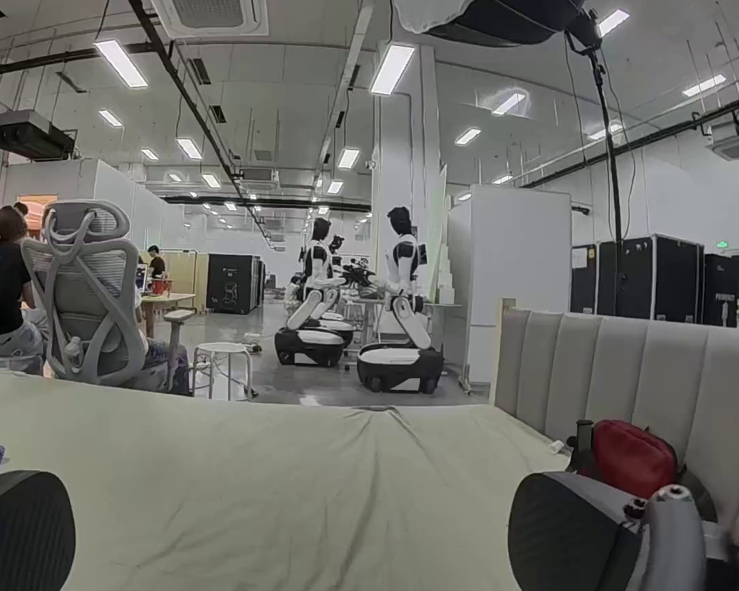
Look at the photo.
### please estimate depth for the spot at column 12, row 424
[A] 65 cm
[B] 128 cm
A

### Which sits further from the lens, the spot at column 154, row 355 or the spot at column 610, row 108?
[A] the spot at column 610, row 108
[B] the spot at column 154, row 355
A

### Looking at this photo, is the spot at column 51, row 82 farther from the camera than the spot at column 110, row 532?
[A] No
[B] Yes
B

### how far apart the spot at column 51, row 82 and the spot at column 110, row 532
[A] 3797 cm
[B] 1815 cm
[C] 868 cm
C

